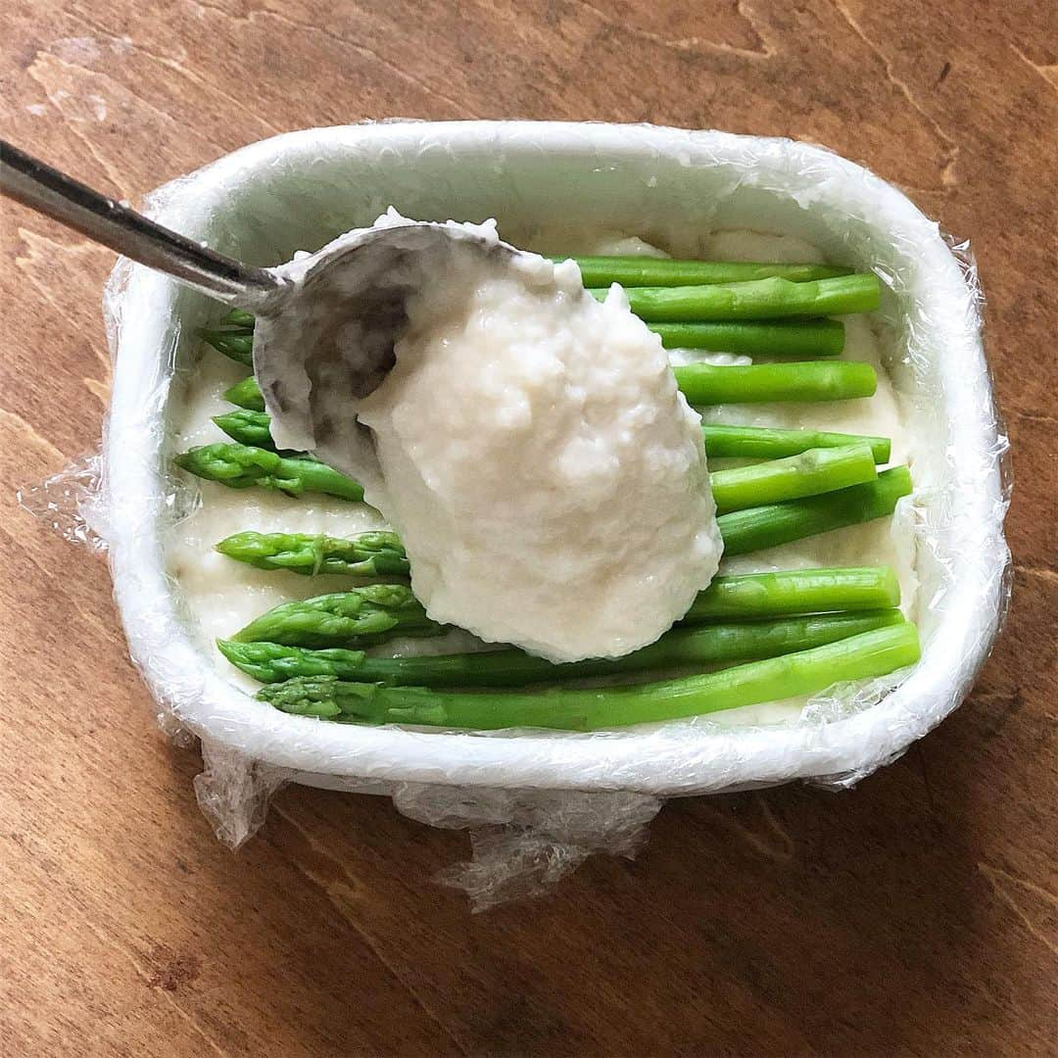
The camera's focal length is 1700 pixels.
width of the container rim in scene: 5.7 inches
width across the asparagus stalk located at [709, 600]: 0.5 inches
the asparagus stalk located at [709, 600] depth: 15.1 inches
